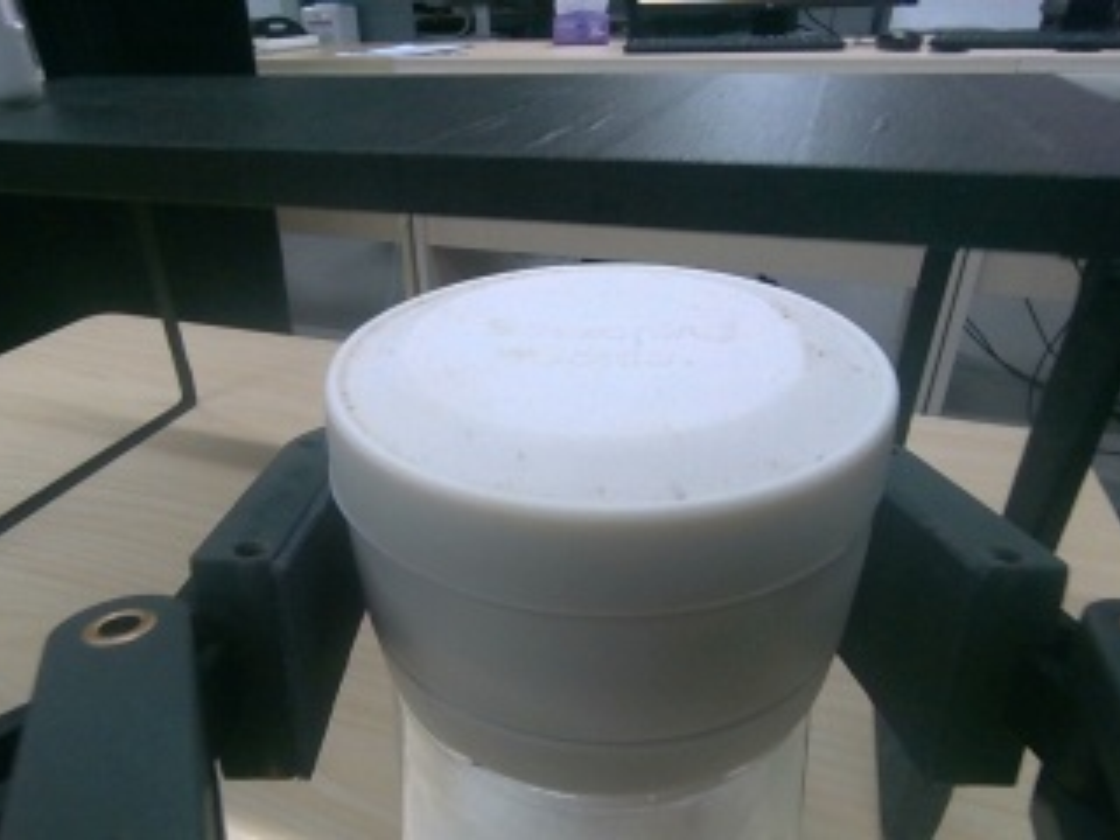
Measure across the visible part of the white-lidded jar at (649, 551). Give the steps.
Real size ~ 4.8 cm
Edges: (355, 551), (866, 551)
Apparent size = 866 - 355 = 511 px
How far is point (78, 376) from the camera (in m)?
0.582
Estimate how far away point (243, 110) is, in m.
0.264
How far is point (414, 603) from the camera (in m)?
0.069
